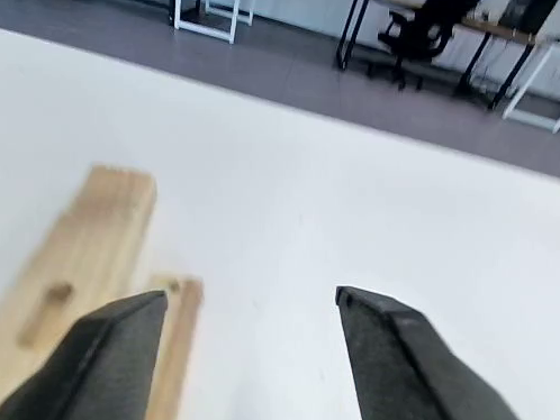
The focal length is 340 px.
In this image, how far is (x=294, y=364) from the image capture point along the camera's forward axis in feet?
0.53

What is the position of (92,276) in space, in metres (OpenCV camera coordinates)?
(-0.087, 0.031, 0.153)

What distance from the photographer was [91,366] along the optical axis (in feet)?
0.19

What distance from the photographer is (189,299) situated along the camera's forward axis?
0.563 feet

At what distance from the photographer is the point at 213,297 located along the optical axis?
183 mm

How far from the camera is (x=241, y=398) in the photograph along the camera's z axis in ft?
0.47

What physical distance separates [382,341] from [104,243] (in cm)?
15.0

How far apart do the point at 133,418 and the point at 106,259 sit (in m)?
0.11

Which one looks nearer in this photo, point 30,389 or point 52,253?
point 30,389

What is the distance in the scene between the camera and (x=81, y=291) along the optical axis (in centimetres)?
14.6

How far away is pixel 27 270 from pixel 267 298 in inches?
4.63

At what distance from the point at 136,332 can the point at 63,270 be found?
4.07 inches

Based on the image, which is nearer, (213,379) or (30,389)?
(30,389)

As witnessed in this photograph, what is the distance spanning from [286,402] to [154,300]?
0.307ft

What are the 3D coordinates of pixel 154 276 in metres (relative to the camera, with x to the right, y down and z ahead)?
(-0.070, 0.037, 0.184)

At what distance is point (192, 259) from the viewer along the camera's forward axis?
200 millimetres

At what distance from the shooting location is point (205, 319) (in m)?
0.17

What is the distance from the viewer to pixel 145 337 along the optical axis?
8.1cm

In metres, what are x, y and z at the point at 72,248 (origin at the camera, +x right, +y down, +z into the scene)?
(-0.102, 0.019, 0.163)

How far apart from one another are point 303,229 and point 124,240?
12.3 cm
